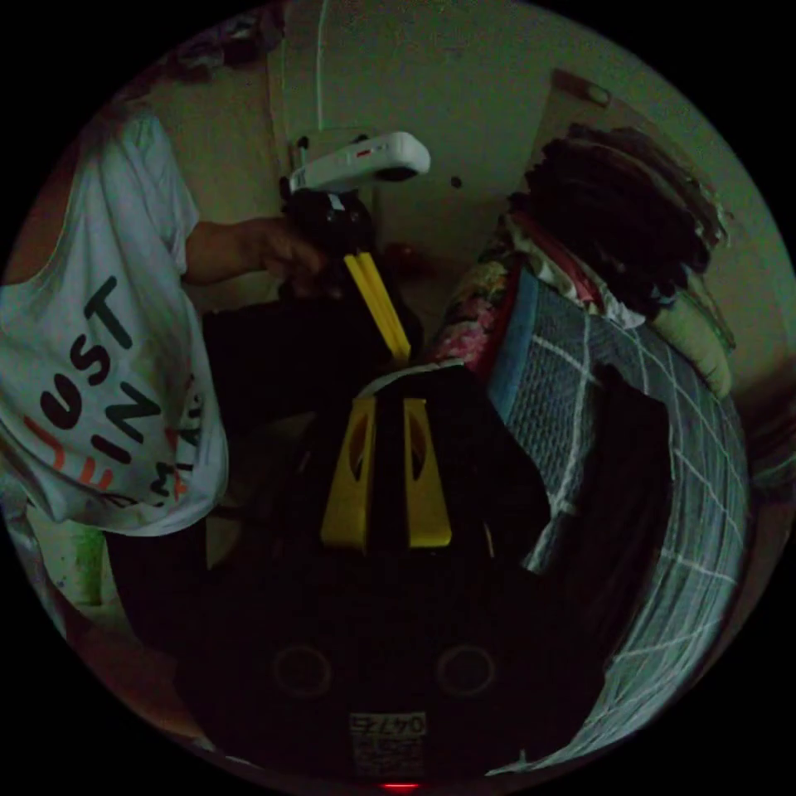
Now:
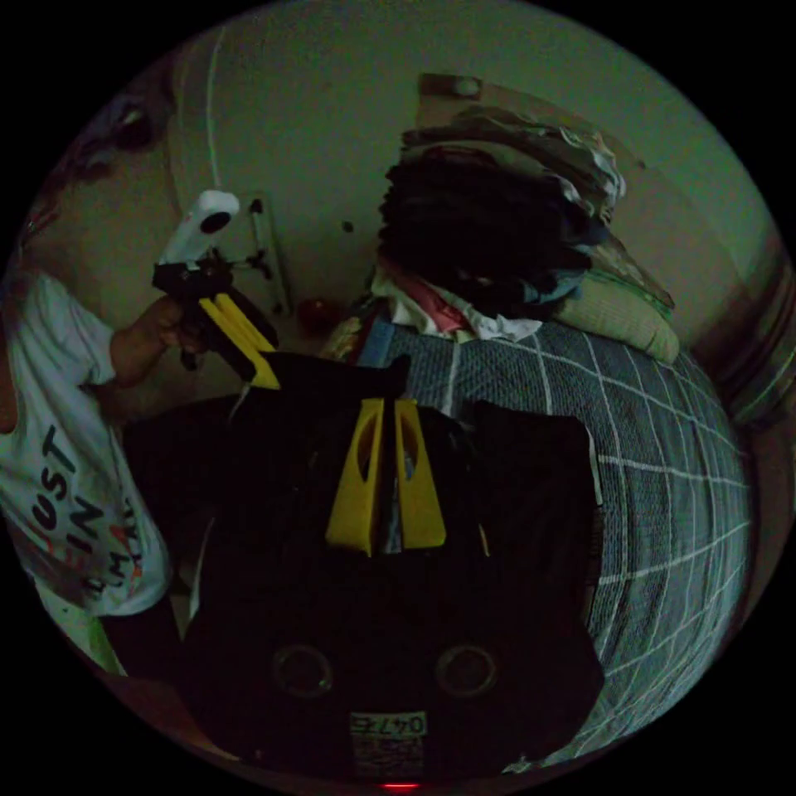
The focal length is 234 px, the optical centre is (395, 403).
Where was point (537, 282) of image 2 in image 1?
[660, 285]
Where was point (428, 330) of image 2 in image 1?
[569, 294]
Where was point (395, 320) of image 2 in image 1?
[541, 276]
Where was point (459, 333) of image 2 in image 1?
[591, 305]
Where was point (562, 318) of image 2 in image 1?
[654, 324]
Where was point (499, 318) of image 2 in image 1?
[621, 304]
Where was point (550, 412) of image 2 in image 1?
[647, 394]
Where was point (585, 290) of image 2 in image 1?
[677, 306]
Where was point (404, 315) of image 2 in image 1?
[548, 274]
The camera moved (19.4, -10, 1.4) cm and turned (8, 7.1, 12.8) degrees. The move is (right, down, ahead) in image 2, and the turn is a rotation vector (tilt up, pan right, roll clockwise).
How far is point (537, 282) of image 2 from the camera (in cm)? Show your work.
Match in image 1: (660, 285)
Lens distortion: too large to triangulate
Depth by eye ≈ 30.5 cm
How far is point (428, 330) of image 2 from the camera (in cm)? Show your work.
Match in image 1: (569, 294)
Lens distortion: too large to triangulate
Depth by eye ≈ 42.9 cm
